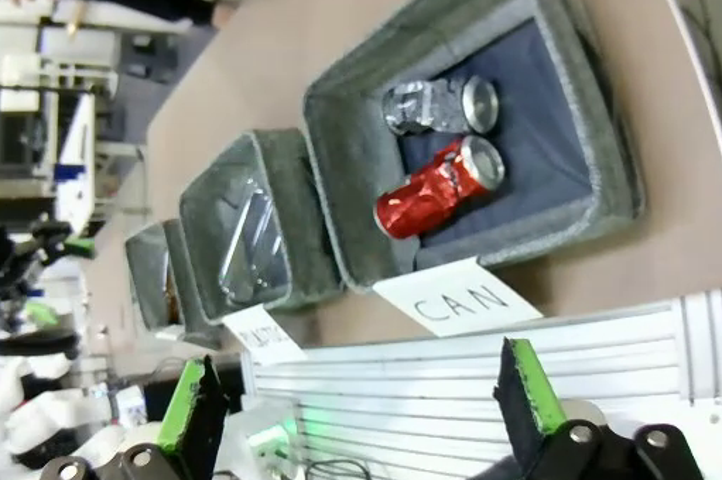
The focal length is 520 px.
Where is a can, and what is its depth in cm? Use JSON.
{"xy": [466, 170], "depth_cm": 42.1}
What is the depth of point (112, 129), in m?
4.150
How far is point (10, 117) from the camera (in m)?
4.428
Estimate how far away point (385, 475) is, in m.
0.813
